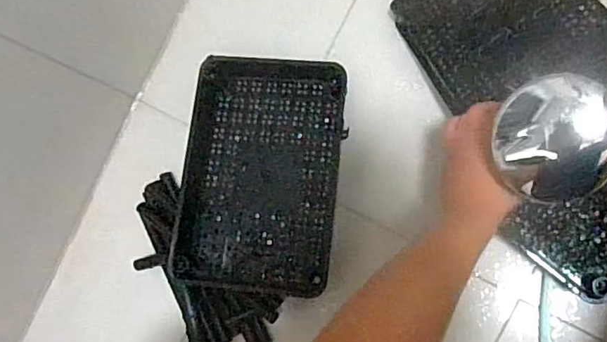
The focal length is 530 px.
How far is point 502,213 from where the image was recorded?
48.6cm

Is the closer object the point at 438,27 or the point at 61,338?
the point at 438,27

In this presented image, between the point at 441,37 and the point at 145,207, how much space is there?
48.3 cm

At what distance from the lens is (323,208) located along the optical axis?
2.448 feet

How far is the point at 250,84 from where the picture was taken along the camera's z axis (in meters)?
0.802

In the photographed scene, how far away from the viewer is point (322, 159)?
0.761 metres

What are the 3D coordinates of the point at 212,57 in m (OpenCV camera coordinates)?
(-0.123, -0.157, 0.795)

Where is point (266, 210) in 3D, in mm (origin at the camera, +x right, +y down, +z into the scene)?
(-50, 58, 762)

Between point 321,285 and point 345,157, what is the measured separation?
0.602ft

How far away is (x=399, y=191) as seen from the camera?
0.741m

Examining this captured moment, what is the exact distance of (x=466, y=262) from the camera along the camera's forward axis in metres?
0.459

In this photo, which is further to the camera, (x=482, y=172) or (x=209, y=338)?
(x=209, y=338)

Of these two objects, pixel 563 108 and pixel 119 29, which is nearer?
pixel 563 108

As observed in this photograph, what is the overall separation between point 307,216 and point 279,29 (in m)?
0.280

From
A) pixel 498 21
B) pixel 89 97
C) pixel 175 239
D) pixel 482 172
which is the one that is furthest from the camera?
pixel 89 97

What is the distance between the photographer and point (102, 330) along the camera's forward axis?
0.839 metres

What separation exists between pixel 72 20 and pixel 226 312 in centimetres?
43.6

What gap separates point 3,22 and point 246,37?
0.979 ft

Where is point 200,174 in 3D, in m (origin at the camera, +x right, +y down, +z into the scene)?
(-0.140, 0.008, 0.775)

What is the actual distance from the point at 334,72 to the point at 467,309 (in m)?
0.380

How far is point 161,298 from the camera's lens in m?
0.852

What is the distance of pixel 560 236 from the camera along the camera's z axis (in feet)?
2.078

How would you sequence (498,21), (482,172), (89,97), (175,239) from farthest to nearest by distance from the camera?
1. (89,97)
2. (175,239)
3. (498,21)
4. (482,172)
